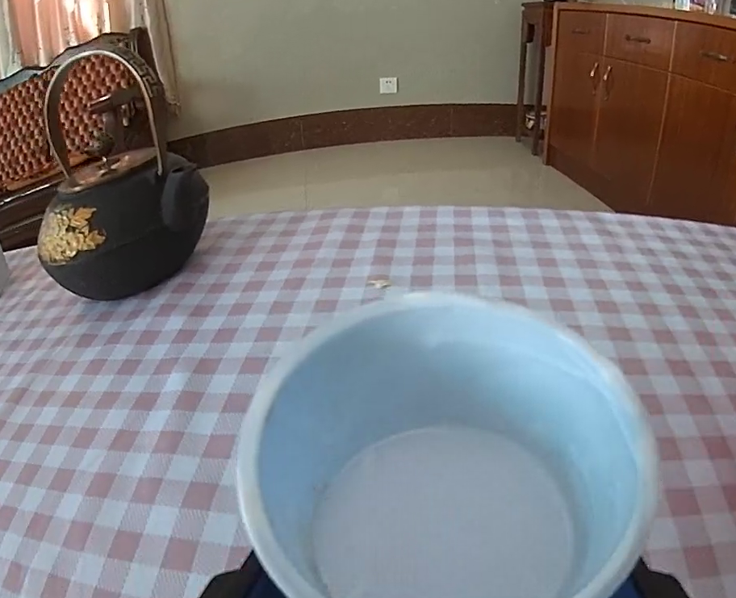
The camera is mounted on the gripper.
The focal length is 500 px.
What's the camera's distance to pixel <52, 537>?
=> Pixel <52, 537> sits about 6.9 inches away.
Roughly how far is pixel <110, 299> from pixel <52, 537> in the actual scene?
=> Roughly 8.2 inches in a straight line.
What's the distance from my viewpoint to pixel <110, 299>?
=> 13.8 inches, roughly.
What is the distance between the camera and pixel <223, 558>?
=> Roughly 6.5 inches.
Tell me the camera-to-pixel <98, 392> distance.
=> 10.3 inches from the camera.
